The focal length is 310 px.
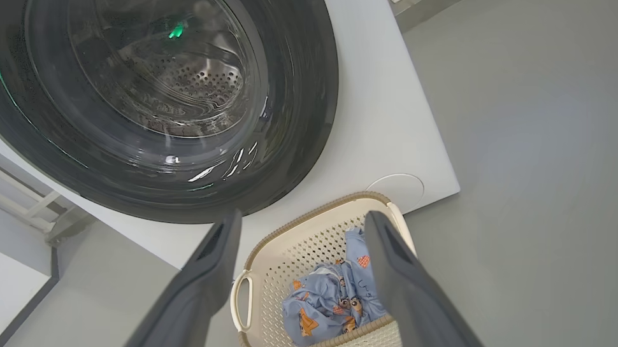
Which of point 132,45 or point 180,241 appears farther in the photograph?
point 180,241

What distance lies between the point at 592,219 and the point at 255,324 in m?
0.497

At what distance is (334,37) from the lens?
33.1 cm

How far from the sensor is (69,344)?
36.96 inches

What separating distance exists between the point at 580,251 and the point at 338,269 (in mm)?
327

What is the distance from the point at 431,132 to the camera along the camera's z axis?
459 mm

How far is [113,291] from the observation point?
1.000m

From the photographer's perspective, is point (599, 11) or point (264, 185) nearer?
point (264, 185)

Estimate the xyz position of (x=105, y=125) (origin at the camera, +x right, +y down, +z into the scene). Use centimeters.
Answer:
(-30.6, -7.2, 44.7)

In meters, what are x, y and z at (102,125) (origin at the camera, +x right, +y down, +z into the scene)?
(-0.309, -0.071, 0.445)

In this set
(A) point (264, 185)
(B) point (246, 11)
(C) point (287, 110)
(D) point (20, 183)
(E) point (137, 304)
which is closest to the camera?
(B) point (246, 11)

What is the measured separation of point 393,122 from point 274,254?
314 millimetres

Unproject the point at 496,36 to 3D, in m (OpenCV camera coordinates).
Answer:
(0.481, -0.351, 0.800)

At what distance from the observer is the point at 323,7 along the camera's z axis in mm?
307

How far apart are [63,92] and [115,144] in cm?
9.7

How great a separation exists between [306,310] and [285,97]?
31.4 cm

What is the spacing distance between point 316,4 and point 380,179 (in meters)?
0.298

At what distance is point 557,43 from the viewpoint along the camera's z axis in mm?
665

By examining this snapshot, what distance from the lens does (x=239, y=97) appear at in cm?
44.3

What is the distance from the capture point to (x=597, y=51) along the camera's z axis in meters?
0.592

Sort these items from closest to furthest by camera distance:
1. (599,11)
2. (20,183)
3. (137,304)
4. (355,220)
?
(355,220), (599,11), (137,304), (20,183)

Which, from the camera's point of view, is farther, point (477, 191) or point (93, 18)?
point (477, 191)

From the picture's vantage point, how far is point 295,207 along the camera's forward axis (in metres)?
0.547
